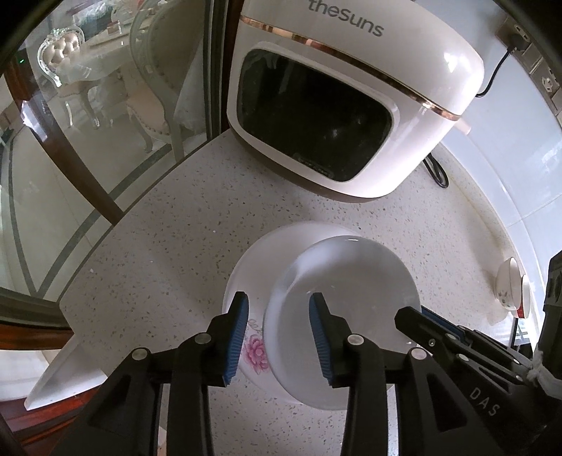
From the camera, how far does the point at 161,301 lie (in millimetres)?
163

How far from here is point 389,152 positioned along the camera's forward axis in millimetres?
130

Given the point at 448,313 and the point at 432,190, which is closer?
the point at 448,313

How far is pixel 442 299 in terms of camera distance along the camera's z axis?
0.23 meters

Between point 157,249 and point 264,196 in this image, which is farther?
point 264,196

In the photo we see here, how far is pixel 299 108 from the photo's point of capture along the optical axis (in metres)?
0.13

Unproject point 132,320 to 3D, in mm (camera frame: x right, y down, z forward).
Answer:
(-128, 70, 151)

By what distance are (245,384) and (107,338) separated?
13.3cm

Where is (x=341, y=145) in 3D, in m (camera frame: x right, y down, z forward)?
(0.046, -0.067, 0.140)

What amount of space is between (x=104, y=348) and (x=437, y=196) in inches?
19.39

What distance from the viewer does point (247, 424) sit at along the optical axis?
14.1cm

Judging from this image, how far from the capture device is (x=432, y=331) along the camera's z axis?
10.8 cm

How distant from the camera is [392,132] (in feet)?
0.38

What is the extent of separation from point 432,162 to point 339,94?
340 mm

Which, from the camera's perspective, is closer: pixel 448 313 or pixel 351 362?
pixel 351 362

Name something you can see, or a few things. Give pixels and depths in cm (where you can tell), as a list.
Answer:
- plain white bowl [364,292]: 14.2 cm
- speckled counter [169,246]: 17.9 cm
- flowered bowl [254,350]

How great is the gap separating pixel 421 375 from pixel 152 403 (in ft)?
0.30

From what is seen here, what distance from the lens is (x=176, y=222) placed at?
0.19 meters
